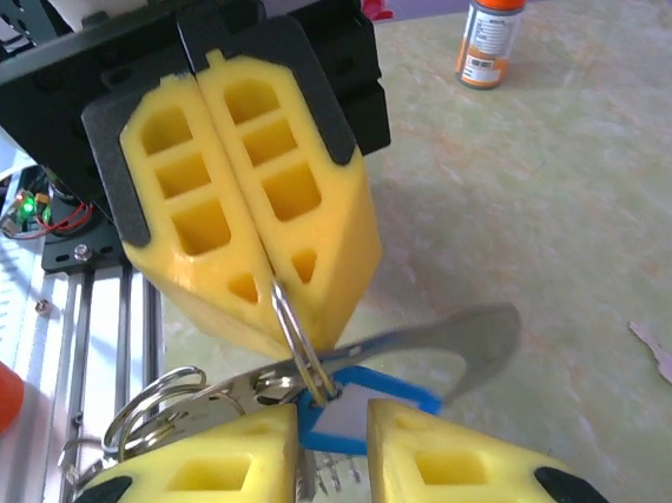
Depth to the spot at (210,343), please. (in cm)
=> ~32.5 centimetres
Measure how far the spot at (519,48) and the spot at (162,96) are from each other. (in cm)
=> ~58.1 centimetres
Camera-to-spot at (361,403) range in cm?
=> ~10.4 centimetres
